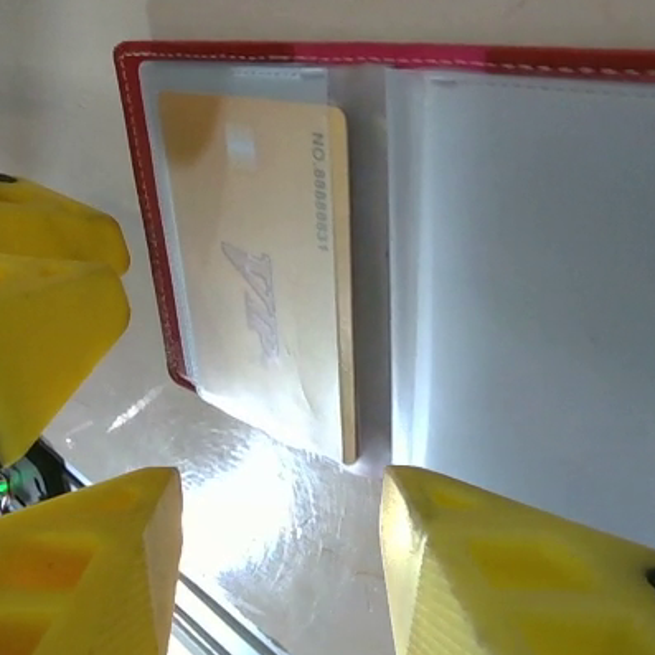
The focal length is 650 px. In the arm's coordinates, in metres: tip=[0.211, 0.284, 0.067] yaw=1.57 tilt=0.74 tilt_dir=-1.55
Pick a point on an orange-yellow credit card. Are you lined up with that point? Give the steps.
Orange-yellow credit card: pixel (256, 167)
Spot straight below the gripper: (447, 361)
Gap right in the picture ~ -0.047 m
Gap up in the picture ~ 0.029 m
Picture right, in the arm's axes = (cos(yaw), sin(yaw)) = (cos(1.57), sin(1.57)) = (0.001, 1.000)
Picture up, in the arm's axes = (-sin(yaw), cos(yaw)) = (-1.000, 0.001)
Move = gap right * picture right + gap up * picture up = -0.047 * (0.001, 1.000) + 0.029 * (-1.000, 0.001) = (-0.029, -0.047) m
Target = tip + move = (0.211, 0.284) + (-0.029, -0.047) = (0.182, 0.237) m
Distance to move = sqrt((-0.029)**2 + (-0.047)**2) = 0.055 m
Lined up (within 0.02 m)? 0.055 >= 0.02, so no
